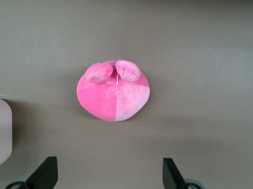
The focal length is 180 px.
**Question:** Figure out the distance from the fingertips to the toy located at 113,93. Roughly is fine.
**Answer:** 10 inches.

